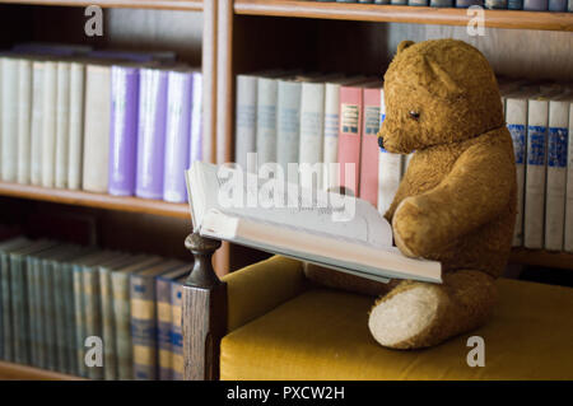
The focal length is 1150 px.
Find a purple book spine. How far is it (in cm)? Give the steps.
Location: (150, 133)
Endpoints: (149, 197), (153, 69)
Span in pixels = sqrt((153 - 149)**2 + (197 - 69)**2) = 128 px
Actual span ~ 21.5 cm
Distance = focal length * actual span / span in pixels = 1150 * 21.5 / 128 = 193.2 cm
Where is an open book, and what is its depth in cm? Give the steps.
Location: (298, 223)
Endpoints: (189, 187), (441, 271)
Span in pixels = sqrt((441 - 189)**2 + (271 - 187)**2) = 266 px
Actual span ~ 33.5 cm
Distance = focal length * actual span / span in pixels = 1150 * 33.5 / 266 = 144.8 cm
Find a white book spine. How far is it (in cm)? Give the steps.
Location: (535, 173)
Endpoints: (534, 248), (539, 99)
Span in pixels = sqrt((539 - 534)**2 + (248 - 99)**2) = 149 px
Actual span ~ 22.0 cm
Distance = focal length * actual span / span in pixels = 1150 * 22.0 / 149 = 169.8 cm
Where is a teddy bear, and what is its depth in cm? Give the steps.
Location: (443, 195)
Endpoints: (431, 345), (456, 40)
Span in pixels = sqrt((456 - 431)**2 + (345 - 40)**2) = 306 px
Actual span ~ 39.8 cm
Distance = focal length * actual span / span in pixels = 1150 * 39.8 / 306 = 149.6 cm
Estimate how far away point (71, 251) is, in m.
2.15
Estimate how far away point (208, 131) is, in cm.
182.6
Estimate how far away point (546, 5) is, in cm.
160.4
